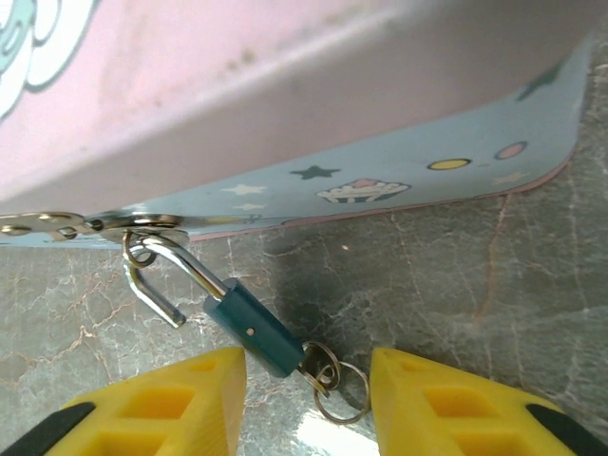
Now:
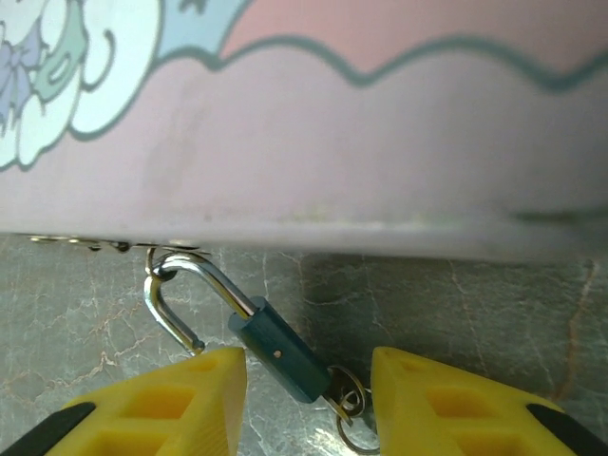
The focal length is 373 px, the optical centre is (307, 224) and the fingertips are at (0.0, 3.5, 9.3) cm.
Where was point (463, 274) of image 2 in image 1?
[400, 213]
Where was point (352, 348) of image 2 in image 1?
[306, 292]
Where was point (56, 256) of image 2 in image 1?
[34, 241]
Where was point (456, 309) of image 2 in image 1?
[395, 246]
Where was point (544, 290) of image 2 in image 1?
[468, 220]
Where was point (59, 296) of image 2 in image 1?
[38, 278]
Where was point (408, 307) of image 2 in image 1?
[354, 249]
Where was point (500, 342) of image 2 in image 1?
[432, 271]
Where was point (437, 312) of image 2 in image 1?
[379, 250]
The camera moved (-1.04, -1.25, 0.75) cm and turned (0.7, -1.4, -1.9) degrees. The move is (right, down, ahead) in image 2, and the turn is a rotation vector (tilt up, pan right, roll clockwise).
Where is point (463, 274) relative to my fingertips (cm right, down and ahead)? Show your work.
In image 1: (400, 213)
Lens distortion: small
Corrected for the turn = (400, 213) rotated by (-0.7, 1.4, 1.9) degrees = (410, 221)
Parallax in x = 410 - 463 = -53 px
Pixels from centre = 410 - 307 = 103 px
Depth = (focal length * move right - pixels from centre * move ahead) / parallax = (373 * (-1.04) - 103 * 0.75) / (-53) = (-387.92 - 77.25) / (-53) = -465.17 / (-53) = 8.8 cm
Right of the camera = (x - centre x) * depth / focal length = (463 - 307) * 8.8 / 373 = 3.7 cm
Down from the camera = (y - centre y) * depth / focal length = (274 - 224) * 8.8 / 373 = 1.2 cm
Offset = (right, down, depth) - fingertips = (3.7, 1.2, 8.8) - (0.0, 3.5, 9.3) = (3.7, -2.3, -0.5) cm
Between the fingers? no
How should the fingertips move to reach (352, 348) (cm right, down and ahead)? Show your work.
In image 1: (306, 292)
Lens distortion: small
Corrected for the turn = (306, 292) rotated by (-0.7, 1.4, 1.9) degrees = (313, 297)
Parallax in y = 297 - 348 = -51 px
Pixels from centre = 297 - 224 = 73 px
Depth = (focal length * move down - pixels from centre * move ahead) / parallax = (373 * (-1.25) - 73 * 0.75) / (-51) = (-466.25 - 54.75) / (-51) = -521 / (-51) = 10.2 cm
Right of the camera = (x - centre x) * depth / focal length = (352 - 307) * 10.2 / 373 = 1.2 cm
Down from the camera = (y - centre y) * depth / focal length = (348 - 224) * 10.2 / 373 = 3.4 cm
Offset = (right, down, depth) - fingertips = (1.2, 3.4, 10.2) - (0.0, 3.5, 9.3) = (1.2, -0.1, 0.9) cm
Between the fingers? maybe
